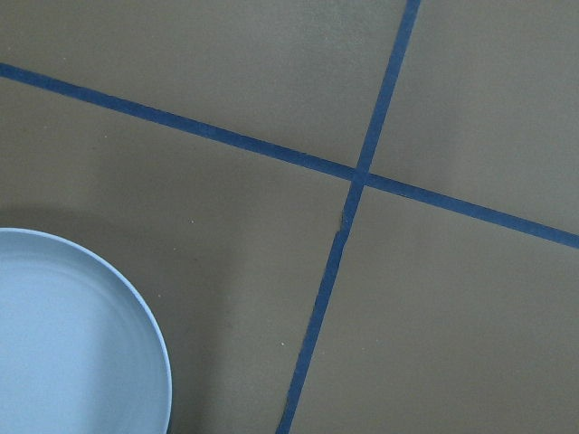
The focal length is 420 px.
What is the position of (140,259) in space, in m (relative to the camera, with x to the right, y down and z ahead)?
(-0.114, 0.034, 0.319)

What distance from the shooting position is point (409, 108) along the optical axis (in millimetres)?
319

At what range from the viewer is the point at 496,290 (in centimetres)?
32.8

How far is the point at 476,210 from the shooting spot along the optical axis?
325 millimetres

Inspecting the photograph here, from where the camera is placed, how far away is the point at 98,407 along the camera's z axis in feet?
1.032

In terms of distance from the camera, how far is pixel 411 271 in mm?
325

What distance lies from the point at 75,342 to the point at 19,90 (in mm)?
192

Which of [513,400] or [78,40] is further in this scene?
[513,400]

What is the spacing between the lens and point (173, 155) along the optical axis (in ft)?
1.034

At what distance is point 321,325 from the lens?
32.5cm

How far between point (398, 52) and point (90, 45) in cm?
23.1

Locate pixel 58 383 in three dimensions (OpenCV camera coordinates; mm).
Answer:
(-175, 127, 314)

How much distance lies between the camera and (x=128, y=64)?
311mm

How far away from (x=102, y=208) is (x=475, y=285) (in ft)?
0.961

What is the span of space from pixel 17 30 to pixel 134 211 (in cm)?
15.8

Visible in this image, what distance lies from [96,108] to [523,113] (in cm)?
32.5

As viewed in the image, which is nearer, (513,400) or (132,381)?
(132,381)

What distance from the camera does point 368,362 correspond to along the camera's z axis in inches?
12.89

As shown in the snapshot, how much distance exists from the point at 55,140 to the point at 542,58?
375 millimetres

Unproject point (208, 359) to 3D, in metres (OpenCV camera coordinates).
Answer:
(-0.064, 0.111, 0.324)
